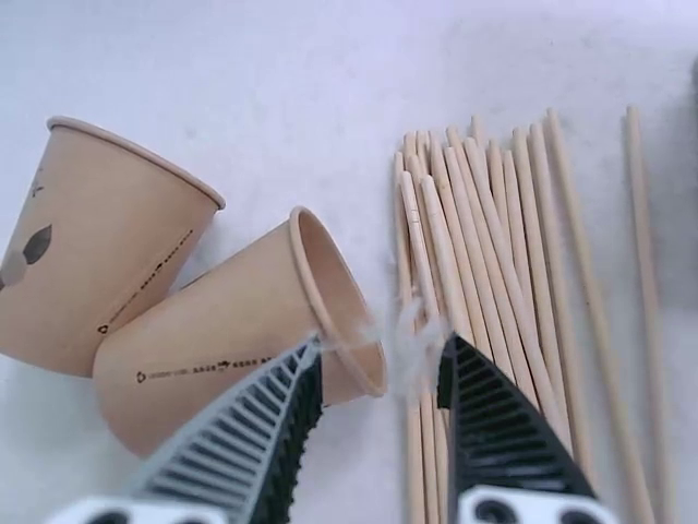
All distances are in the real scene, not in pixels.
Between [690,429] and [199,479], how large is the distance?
177 millimetres

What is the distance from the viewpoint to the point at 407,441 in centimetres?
18.2

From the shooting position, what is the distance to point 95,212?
0.551ft

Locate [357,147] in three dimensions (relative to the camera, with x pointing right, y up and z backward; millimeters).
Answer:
(8, 50, -227)

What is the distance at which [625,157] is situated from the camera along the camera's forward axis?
20.9 cm

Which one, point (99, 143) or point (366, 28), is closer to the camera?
point (99, 143)

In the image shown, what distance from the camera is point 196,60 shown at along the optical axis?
249 mm

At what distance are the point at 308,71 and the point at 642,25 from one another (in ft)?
0.505

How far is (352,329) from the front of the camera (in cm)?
19.0

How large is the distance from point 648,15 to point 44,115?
29.6cm

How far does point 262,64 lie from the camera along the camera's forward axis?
243 mm

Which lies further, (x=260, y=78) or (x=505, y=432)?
(x=260, y=78)

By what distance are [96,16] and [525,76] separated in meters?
0.222

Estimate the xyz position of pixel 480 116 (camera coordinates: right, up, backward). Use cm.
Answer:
(6.3, 6.3, -22.3)

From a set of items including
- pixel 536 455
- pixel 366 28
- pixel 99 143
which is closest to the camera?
pixel 536 455

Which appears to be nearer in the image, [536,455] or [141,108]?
[536,455]

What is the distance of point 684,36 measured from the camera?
22.0cm

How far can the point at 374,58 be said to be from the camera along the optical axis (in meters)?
0.236

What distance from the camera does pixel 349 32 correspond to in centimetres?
24.1

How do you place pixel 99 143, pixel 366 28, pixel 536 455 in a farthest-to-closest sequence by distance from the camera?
1. pixel 366 28
2. pixel 99 143
3. pixel 536 455

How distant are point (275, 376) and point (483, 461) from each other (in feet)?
0.166

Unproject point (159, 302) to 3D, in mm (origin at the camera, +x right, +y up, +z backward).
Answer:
(-69, -18, -190)

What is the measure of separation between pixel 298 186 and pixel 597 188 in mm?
128
